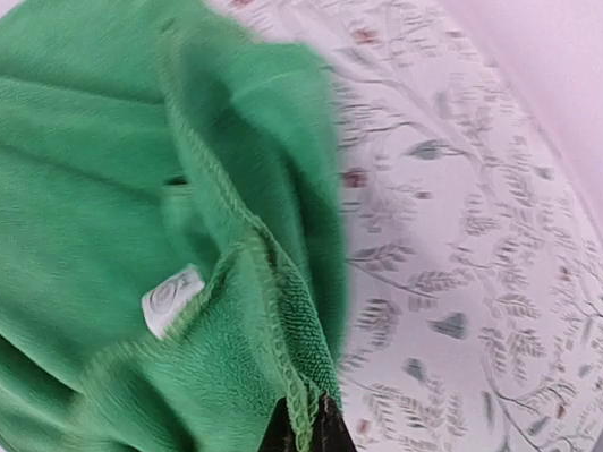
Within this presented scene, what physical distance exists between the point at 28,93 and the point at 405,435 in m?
0.30

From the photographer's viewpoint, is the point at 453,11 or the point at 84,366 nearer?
the point at 84,366

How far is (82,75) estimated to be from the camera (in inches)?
6.93

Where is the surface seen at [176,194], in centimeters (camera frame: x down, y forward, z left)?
(-1.5, 18.2, 6.1)

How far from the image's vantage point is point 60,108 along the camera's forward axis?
169mm

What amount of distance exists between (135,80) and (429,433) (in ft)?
0.92

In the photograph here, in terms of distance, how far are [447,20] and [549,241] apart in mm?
206

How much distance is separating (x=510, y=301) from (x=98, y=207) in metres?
0.28

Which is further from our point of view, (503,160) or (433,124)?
(503,160)

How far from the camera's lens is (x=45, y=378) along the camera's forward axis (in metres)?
0.15

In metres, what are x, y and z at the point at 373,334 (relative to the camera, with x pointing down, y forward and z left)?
(0.064, 0.218, -0.042)

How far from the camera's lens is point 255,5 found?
22.2cm

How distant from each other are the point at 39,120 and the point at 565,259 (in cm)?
40.0

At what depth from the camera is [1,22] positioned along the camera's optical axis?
0.16 metres

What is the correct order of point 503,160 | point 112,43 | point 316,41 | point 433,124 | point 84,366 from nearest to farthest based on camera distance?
point 84,366 < point 112,43 < point 316,41 < point 433,124 < point 503,160

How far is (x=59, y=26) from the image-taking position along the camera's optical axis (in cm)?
17.5

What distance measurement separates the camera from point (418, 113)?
25.1 cm

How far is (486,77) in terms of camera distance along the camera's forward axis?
0.28 m

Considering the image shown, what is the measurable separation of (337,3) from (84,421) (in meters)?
0.29

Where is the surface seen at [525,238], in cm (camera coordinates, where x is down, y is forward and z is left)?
(1.1, 27.1, -17.7)

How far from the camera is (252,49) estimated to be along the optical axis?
0.689 ft

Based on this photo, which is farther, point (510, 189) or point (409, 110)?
point (510, 189)

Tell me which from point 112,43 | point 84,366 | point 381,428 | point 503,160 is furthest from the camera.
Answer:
point 503,160
